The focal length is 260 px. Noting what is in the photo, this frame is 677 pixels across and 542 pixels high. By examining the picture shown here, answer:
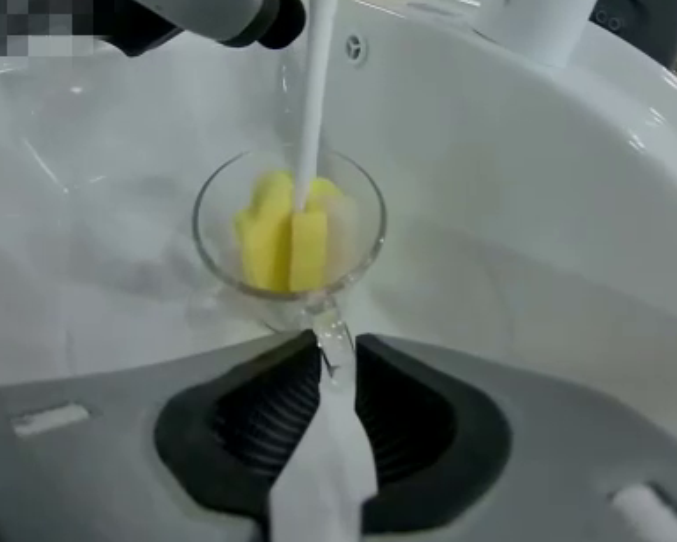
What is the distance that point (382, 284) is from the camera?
0.645 ft

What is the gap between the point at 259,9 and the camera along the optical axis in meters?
0.046

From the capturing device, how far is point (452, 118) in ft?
0.375

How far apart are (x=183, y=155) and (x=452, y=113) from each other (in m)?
0.235

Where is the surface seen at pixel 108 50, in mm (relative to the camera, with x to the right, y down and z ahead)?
(-195, -168, 125)

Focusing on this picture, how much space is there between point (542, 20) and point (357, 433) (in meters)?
0.234

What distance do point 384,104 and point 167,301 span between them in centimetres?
20.4

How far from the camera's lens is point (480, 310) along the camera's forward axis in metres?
0.147

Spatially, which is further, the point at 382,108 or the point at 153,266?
the point at 153,266

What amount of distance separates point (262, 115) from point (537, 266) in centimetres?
26.3

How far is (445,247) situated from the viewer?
6.05 inches

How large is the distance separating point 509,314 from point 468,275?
0.031 meters

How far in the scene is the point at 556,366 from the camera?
11.5 cm

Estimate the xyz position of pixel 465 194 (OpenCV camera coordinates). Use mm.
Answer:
(68, -38, 129)

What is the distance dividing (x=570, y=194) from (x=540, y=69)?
5.5 centimetres

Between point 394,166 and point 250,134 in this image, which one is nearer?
point 394,166

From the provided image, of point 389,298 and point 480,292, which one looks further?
point 389,298

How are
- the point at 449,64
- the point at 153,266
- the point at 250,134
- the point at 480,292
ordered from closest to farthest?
the point at 449,64
the point at 480,292
the point at 153,266
the point at 250,134

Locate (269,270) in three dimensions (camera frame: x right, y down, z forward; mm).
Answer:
(-36, 0, 140)

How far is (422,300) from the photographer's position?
18.0cm

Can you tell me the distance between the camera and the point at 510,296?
0.421 feet

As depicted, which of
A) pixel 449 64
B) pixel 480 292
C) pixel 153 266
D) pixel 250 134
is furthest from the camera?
pixel 250 134

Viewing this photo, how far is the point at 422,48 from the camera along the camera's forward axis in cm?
10.6
